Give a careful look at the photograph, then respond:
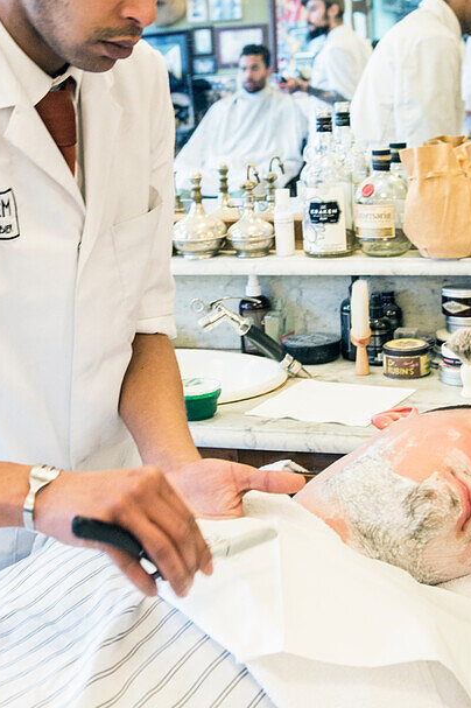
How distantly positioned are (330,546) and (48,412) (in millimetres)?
474

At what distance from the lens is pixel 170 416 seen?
1.64 m

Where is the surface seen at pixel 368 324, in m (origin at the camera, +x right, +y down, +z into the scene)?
(0.30, -0.07, 2.46)

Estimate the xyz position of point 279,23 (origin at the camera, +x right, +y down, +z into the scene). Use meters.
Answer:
(0.11, -0.80, 2.61)

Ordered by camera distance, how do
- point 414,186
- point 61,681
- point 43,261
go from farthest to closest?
point 414,186 → point 43,261 → point 61,681

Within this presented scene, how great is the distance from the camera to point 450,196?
2.31 m

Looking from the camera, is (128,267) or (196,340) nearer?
(128,267)

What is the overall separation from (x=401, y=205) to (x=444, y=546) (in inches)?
47.2

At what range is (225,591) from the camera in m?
1.29

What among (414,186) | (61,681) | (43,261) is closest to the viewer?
(61,681)

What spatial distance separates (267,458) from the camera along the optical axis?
7.14ft

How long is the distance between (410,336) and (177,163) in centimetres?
78

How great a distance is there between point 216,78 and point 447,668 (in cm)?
183

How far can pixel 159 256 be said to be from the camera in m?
1.76

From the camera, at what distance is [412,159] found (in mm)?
2356

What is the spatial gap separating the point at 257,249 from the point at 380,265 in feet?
1.04

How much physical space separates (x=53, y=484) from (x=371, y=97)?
5.69 feet

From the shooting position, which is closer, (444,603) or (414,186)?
(444,603)

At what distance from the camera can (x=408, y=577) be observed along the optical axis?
1.37 meters

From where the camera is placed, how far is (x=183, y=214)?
2.78 meters

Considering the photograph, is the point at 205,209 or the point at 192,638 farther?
the point at 205,209

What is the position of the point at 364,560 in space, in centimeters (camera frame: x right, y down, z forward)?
(15, 24, 134)

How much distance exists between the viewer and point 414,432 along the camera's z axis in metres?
1.59
